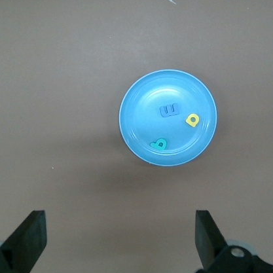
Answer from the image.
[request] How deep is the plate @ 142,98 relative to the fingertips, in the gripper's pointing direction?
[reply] Roughly 36.8 centimetres.
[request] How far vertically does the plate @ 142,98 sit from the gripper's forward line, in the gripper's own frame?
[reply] Up 7.5 centimetres.
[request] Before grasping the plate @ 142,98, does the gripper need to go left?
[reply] Nope.
